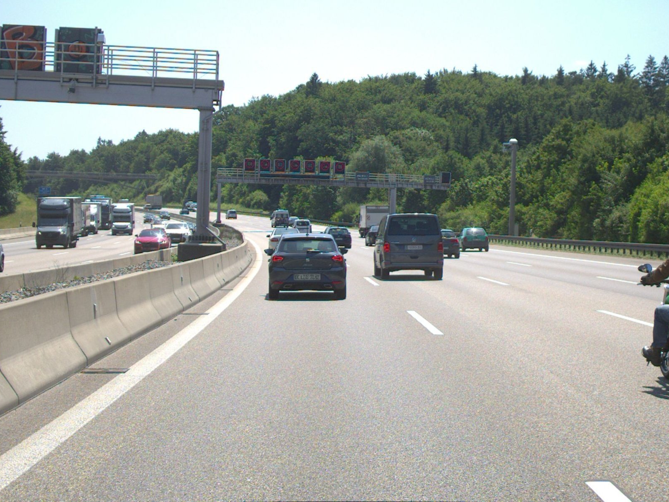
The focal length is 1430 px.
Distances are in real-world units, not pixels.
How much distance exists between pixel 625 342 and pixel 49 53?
33.2 meters

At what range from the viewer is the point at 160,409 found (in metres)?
12.1

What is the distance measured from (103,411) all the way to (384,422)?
7.92 feet

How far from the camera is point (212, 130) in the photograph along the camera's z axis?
47362 millimetres

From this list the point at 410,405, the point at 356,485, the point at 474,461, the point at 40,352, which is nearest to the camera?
the point at 356,485

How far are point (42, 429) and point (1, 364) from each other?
1185 millimetres

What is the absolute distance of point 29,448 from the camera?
9.97 m

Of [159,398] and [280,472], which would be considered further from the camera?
[159,398]

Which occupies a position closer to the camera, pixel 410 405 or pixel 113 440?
pixel 113 440

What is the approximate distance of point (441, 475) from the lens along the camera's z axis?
8.91 m

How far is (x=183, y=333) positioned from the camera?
20655 millimetres

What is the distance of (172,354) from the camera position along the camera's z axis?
56.8 feet

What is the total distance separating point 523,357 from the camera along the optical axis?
1704cm

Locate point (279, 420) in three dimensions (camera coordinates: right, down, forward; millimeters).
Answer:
(-443, 1349, 11501)

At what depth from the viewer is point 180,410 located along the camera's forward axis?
1205cm

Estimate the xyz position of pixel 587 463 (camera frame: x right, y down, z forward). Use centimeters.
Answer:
(166, 138, 935)

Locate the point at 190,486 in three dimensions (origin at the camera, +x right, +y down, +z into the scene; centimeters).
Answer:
(-86, 139, 852)

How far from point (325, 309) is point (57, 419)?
15.2 meters

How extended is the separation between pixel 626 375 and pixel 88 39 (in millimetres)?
36314

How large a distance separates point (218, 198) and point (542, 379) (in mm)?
33663

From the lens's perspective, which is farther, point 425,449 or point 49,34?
point 49,34

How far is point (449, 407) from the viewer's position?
40.2ft

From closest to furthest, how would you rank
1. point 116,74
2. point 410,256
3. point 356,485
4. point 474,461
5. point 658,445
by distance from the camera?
point 356,485
point 474,461
point 658,445
point 410,256
point 116,74
